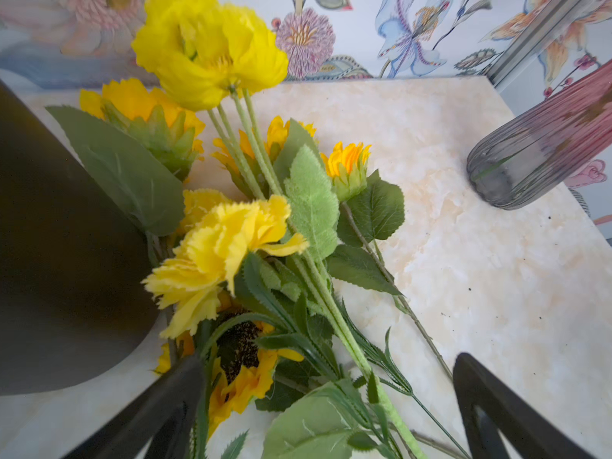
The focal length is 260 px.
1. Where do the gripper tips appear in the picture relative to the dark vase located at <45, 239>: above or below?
The gripper tips appear below the dark vase located at <45, 239> in the picture.
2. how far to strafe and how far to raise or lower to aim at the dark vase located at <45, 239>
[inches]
You'd go 4 in left and 2 in up.
